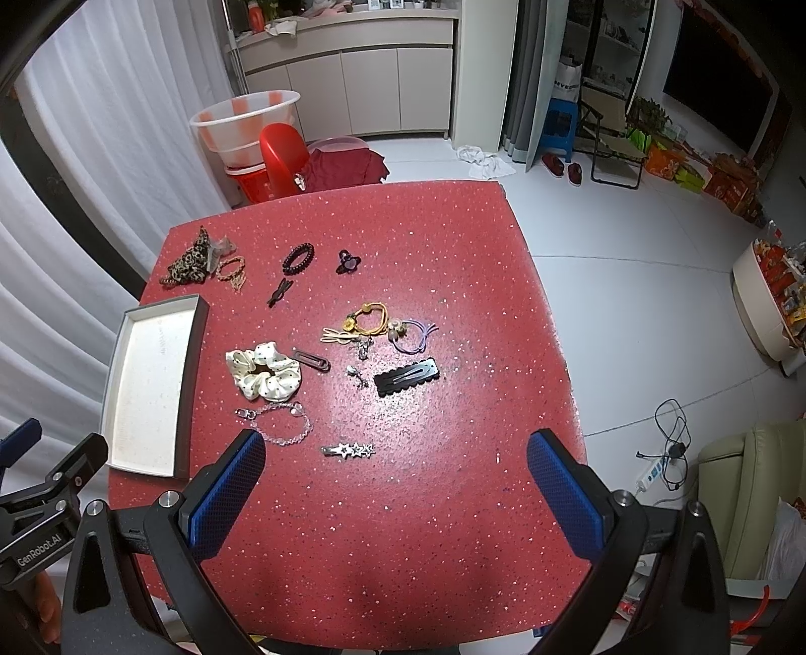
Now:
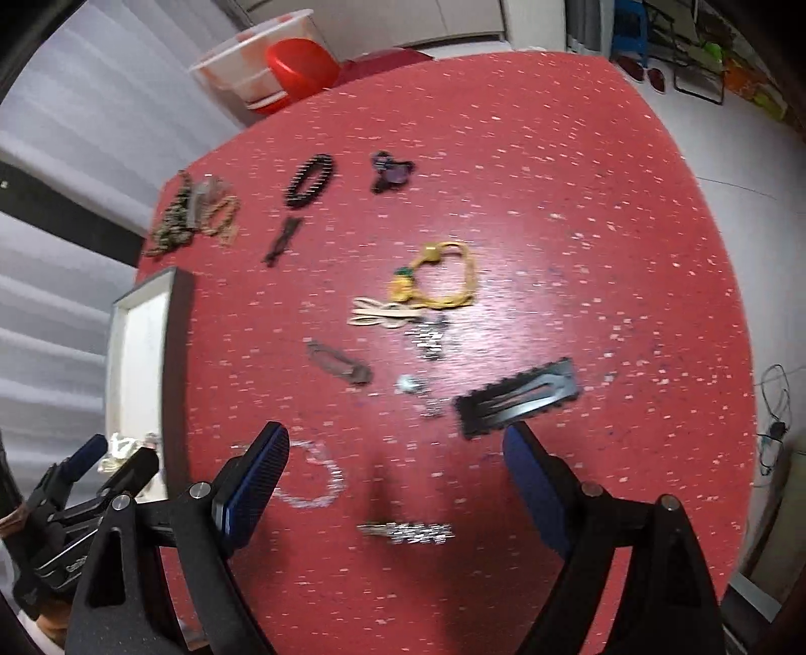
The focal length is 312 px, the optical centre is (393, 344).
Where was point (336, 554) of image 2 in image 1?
[303, 476]
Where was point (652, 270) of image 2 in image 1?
[487, 317]
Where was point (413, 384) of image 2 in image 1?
[352, 371]
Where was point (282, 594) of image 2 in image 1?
[258, 522]
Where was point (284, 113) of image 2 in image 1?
[278, 202]
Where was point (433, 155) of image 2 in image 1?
[372, 254]
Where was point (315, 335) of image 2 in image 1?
[298, 346]
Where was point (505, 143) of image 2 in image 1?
[413, 250]
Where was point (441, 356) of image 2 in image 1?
[367, 358]
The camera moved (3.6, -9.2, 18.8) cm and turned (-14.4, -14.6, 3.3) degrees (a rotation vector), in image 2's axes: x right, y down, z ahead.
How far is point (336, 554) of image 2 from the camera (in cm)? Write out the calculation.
Match in image 1: (303, 476)
Lens distortion: too large to triangulate
Estimated depth ≈ 19.9 cm
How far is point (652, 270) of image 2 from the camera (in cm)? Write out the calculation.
Match in image 1: (487, 317)
Lens distortion: too large to triangulate
Estimated depth ≈ 16.3 cm
